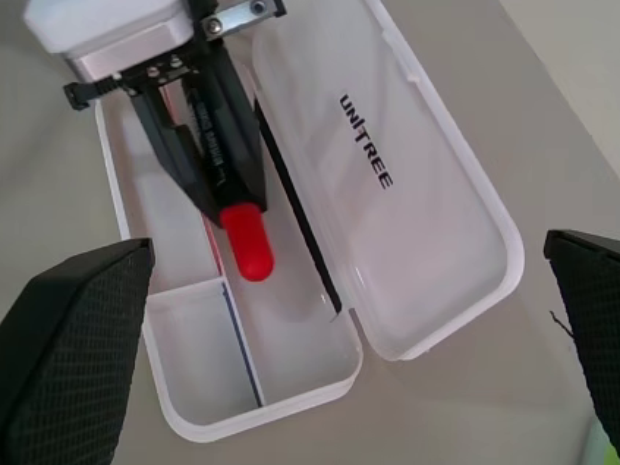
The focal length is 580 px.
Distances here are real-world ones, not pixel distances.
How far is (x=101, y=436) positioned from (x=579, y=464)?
245mm

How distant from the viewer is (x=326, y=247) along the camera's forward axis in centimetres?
28.6

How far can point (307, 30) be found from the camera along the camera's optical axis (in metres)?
0.276

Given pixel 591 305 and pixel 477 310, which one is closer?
pixel 591 305

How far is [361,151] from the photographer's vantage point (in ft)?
0.832

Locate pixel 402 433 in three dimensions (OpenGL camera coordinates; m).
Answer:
(0.040, -0.086, -0.253)

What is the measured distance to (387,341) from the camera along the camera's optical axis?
24.7 centimetres

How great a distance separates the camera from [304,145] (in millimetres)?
292

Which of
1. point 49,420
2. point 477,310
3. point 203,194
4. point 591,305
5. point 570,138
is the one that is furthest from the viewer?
point 570,138

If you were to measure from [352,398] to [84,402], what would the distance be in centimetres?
19.9

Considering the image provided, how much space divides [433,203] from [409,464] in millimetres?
113

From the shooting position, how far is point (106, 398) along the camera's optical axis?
0.079 meters

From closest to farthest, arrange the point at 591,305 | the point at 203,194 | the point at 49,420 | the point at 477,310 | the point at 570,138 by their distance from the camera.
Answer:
the point at 49,420 → the point at 591,305 → the point at 477,310 → the point at 203,194 → the point at 570,138

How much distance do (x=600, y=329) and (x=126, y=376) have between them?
72 millimetres

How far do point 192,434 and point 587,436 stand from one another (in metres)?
0.175

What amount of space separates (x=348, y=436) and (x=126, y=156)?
0.588ft

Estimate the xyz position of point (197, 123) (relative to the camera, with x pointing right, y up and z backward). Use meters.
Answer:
(-0.052, 0.050, -0.265)

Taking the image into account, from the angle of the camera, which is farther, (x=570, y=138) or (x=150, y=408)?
(x=570, y=138)

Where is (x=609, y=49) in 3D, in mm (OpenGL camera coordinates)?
(216, 133, -411)

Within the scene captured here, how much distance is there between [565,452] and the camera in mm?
260

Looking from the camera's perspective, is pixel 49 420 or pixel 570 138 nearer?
pixel 49 420

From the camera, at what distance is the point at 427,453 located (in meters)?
0.251

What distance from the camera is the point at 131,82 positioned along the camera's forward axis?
219 mm
